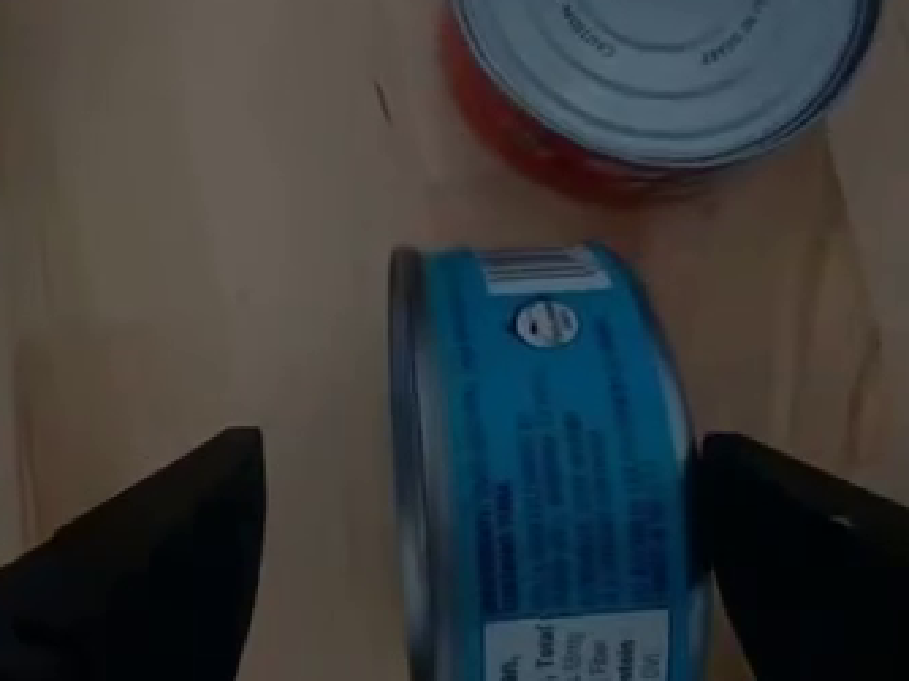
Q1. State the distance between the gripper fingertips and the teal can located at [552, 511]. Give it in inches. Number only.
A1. 0.3

